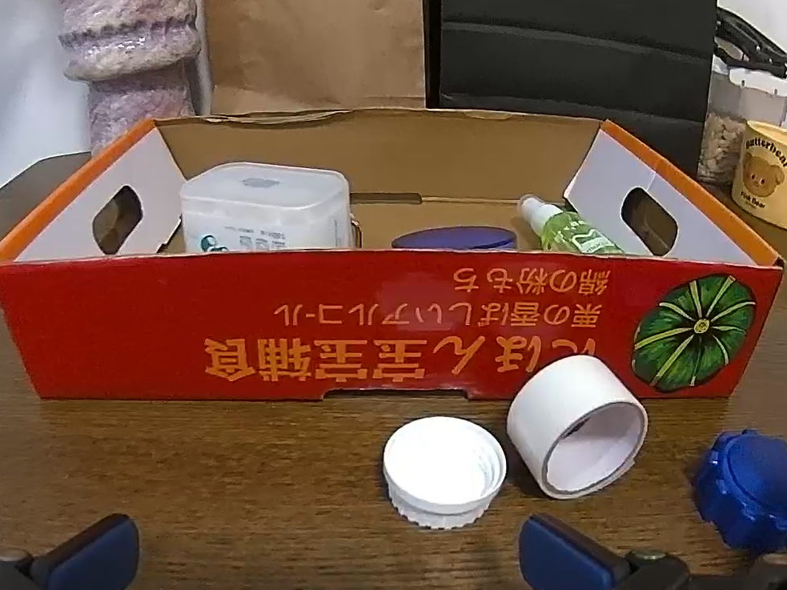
If the camera image were flipped horizontally, on which side of the small green spray bottle at (564, 226) would the white screw cap at (445, 471) appear, right or left?
[a] left
[b] right
b
If the image is revealed gradually from the bottom up, which of the small green spray bottle at (564, 226) or the white screw cap at (445, 471) appears first?
[a] the white screw cap
[b] the small green spray bottle
a
Which vertical edge of the picture, right or left, is furthest from the white plastic container at (265, 213)?
[a] right
[b] left
a
Which way should the wrist camera pan, right or left, to bring the small green spray bottle at (564, 226) to the middle of the image?
[a] right
[b] left
a
Suppose a sheet of paper hides the photo's right half. Would most of the white plastic container at (265, 213) be hidden?
[a] yes
[b] no
b
